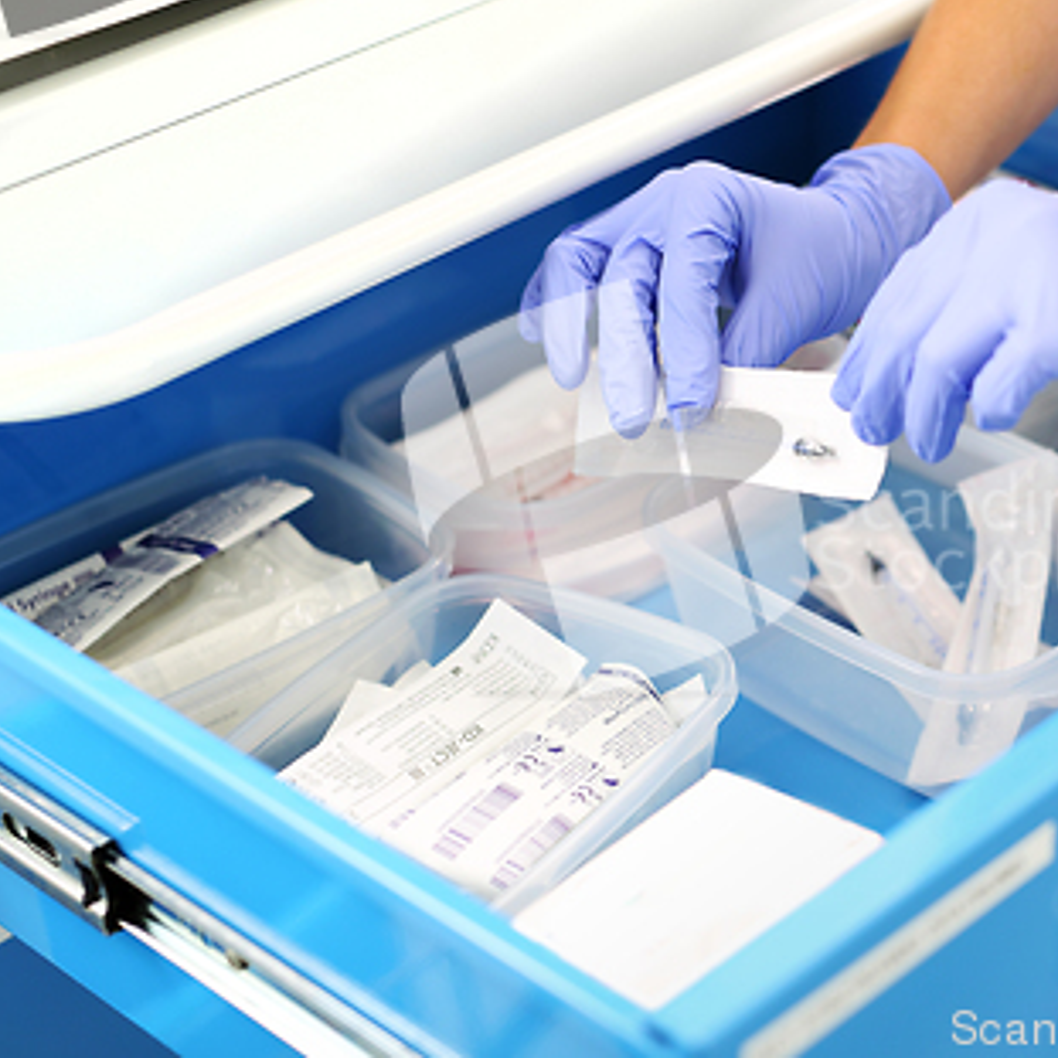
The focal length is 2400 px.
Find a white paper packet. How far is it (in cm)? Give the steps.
Location: (692, 886)
Edges: (552, 950), (848, 821)
Span in pixels = sqrt((848 - 552)**2 + (950 - 821)**2) = 323 px
Real span ~ 9.5 cm
Distance = focal length * real span / span in pixels = 2400 * 9.5 / 323 = 70.6 cm
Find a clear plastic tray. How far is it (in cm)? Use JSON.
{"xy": [886, 682], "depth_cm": 80.5}
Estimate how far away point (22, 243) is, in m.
0.780
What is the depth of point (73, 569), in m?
0.886
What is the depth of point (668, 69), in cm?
92.1
